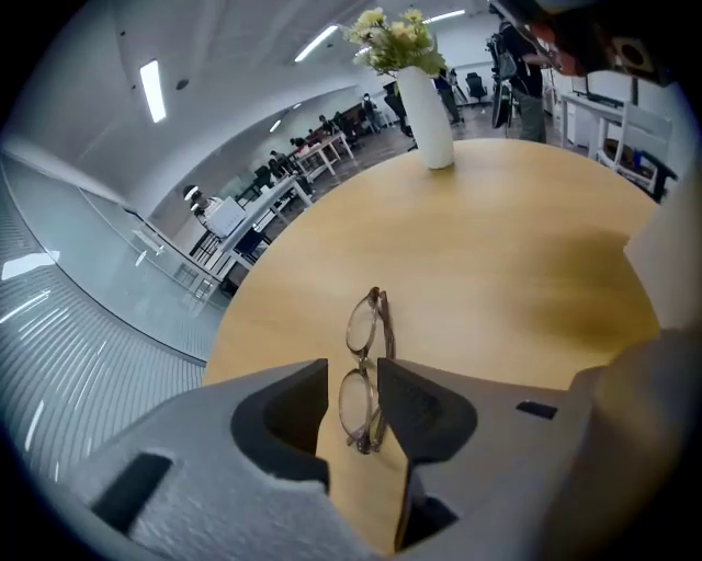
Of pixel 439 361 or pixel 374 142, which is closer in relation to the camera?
pixel 439 361

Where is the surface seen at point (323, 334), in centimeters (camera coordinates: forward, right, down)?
(20.5, -3.6, 7.2)

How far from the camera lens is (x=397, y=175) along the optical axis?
36.0 cm

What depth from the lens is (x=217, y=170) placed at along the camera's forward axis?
3.332 meters

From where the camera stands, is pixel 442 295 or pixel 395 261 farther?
pixel 395 261

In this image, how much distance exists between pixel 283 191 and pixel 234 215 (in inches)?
20.80

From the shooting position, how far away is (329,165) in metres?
3.491

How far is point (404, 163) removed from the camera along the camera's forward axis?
38.6cm

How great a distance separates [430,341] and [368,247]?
0.558 ft

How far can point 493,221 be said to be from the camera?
166 millimetres

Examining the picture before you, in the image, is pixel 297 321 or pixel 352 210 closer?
pixel 297 321

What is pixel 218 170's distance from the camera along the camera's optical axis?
10.985 ft

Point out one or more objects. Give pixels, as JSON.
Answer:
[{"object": "vase", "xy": [427, 105]}, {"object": "glasses", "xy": [369, 319]}]

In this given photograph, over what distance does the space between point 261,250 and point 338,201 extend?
8.383ft

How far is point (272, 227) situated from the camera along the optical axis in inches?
134.19

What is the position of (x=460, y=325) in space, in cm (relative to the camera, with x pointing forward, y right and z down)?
(13.1, 9.9, 4.3)

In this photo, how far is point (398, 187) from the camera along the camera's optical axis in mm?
323

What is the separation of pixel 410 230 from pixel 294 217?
3.306 m
